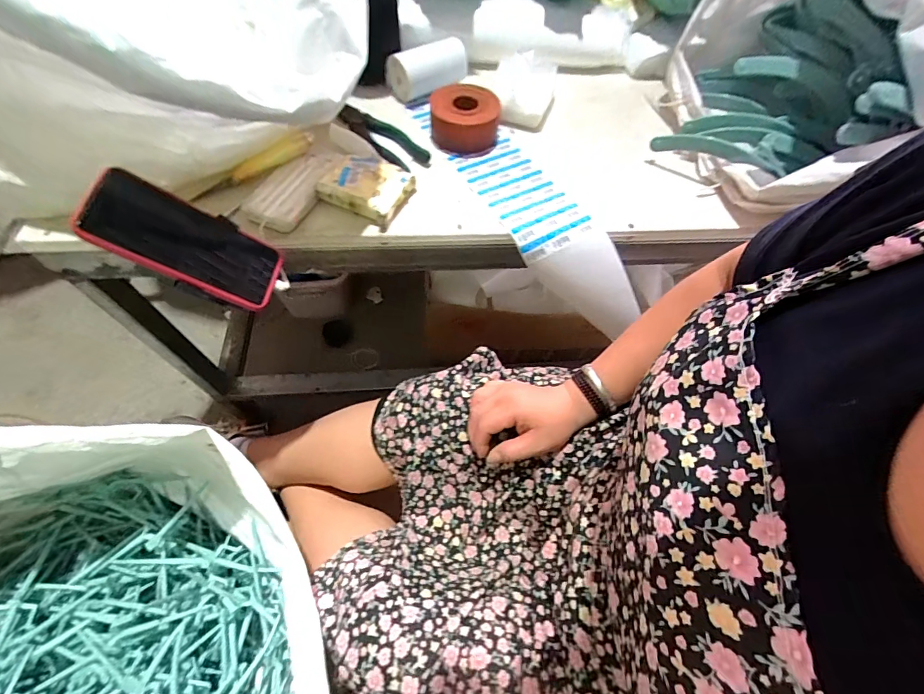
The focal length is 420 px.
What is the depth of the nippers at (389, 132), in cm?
59.2
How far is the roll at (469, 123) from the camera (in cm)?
60.2
